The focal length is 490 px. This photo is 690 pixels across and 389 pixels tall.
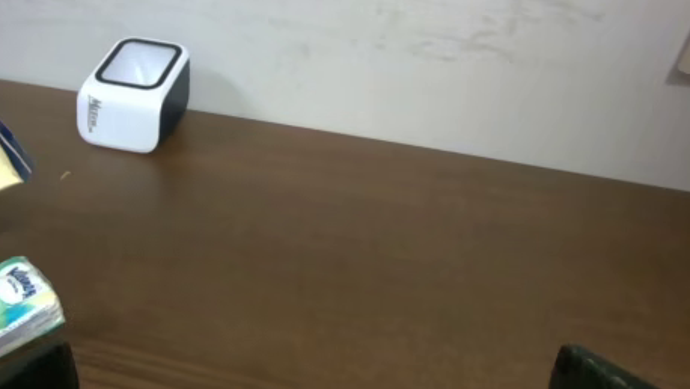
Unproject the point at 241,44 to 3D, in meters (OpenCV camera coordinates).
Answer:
(-0.125, -0.180, 0.579)

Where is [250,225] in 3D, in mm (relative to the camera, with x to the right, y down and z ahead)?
(-83, 27, 422)

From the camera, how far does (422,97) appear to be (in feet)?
1.946

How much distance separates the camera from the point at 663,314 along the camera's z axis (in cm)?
41.0

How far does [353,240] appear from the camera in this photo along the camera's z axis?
429mm

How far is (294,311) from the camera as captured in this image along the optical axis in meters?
0.342

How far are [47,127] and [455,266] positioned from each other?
45.5 cm

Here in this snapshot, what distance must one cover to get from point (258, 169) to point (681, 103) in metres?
0.479

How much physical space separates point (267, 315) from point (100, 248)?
0.145m

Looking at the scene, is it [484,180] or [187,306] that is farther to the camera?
[484,180]

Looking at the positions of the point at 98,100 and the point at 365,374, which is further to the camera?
the point at 98,100

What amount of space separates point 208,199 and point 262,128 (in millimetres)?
178

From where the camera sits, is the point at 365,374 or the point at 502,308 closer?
the point at 365,374

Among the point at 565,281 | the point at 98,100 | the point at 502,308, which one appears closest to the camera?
the point at 502,308

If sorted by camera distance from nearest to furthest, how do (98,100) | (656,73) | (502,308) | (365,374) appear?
1. (365,374)
2. (502,308)
3. (98,100)
4. (656,73)

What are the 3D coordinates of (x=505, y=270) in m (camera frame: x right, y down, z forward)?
(0.135, 0.064, 0.425)

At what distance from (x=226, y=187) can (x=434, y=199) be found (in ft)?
0.697

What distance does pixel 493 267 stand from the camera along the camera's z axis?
1.399 feet

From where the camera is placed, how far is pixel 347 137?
616 mm

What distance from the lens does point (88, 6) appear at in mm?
569

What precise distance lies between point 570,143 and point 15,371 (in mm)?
629

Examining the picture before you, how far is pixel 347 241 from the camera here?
42.5cm

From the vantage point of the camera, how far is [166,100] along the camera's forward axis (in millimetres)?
494
